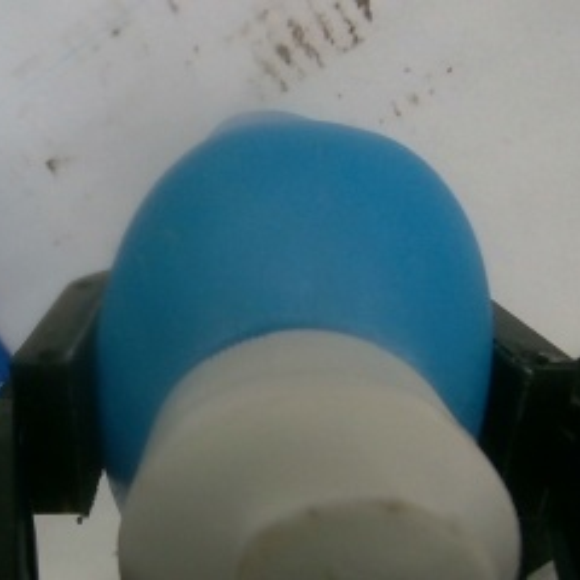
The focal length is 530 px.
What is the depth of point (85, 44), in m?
0.268
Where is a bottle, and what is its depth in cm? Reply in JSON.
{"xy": [341, 443], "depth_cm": 5.3}
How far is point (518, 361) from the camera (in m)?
0.081
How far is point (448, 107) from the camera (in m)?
0.275
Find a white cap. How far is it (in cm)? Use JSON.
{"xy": [317, 477], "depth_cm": 5.1}
